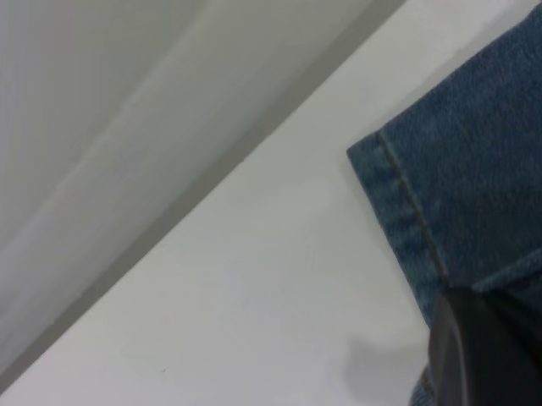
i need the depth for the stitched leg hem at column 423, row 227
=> Looks like 20 centimetres.
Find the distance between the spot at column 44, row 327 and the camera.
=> Roughly 30 centimetres.
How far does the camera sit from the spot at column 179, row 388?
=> 25 centimetres.
